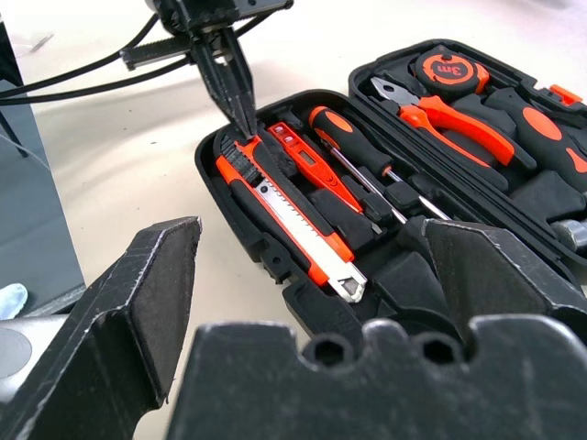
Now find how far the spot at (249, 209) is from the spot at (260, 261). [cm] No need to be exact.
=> 4 cm
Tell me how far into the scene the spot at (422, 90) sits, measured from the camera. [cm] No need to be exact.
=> 32 cm
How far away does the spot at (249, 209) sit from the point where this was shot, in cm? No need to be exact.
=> 24 cm
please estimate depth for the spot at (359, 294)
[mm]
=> 209 mm
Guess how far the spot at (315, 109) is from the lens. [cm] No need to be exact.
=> 31 cm
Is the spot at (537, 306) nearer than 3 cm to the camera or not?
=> nope
